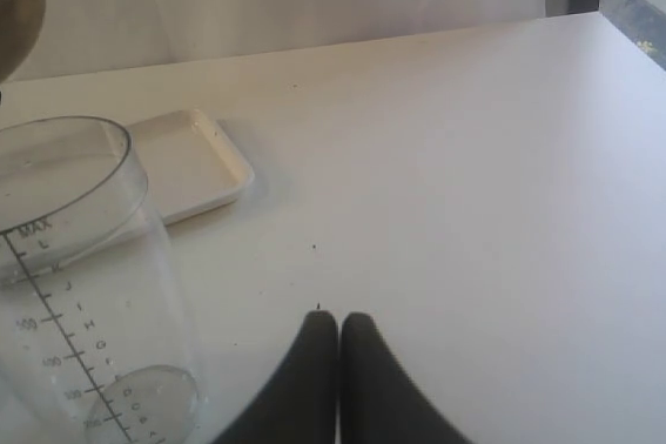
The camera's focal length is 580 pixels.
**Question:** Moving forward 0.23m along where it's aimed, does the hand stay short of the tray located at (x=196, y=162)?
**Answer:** Yes

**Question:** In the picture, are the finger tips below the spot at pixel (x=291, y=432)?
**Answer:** No.

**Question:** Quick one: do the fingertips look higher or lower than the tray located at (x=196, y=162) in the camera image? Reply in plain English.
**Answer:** In the camera image, the fingertips appear lower than the tray located at (x=196, y=162).

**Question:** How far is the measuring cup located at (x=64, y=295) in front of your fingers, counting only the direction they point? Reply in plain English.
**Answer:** 0.085m from the fingertips.

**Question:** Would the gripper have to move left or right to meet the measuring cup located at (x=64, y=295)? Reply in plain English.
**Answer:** Left!

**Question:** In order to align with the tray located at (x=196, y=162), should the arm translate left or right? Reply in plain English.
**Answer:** Left!

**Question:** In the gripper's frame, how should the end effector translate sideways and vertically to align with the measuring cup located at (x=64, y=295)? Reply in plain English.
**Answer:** It's 0.096m to the left and 0.026m down.

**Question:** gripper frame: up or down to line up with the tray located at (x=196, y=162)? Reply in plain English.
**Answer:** It's down in the gripper's frame.

